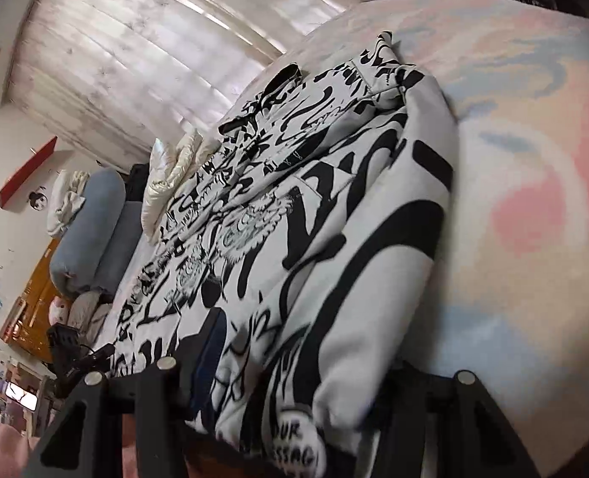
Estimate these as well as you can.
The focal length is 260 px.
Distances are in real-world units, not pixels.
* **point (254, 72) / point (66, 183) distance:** 46.7 in
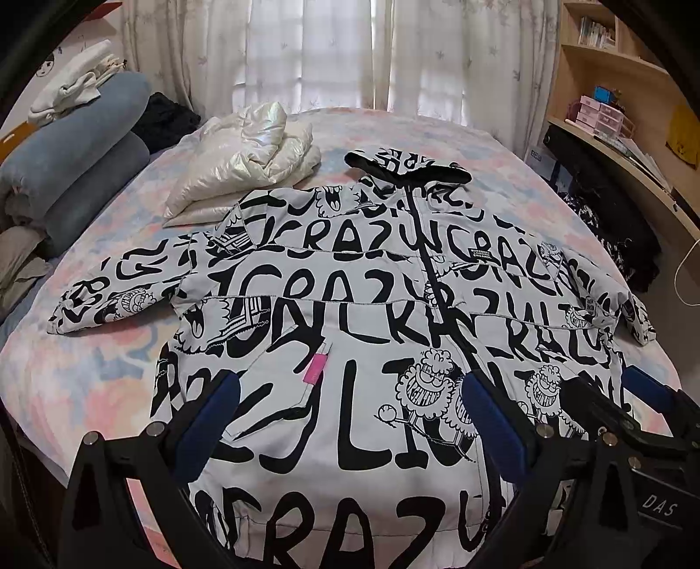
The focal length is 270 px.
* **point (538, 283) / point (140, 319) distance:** 25.2 in
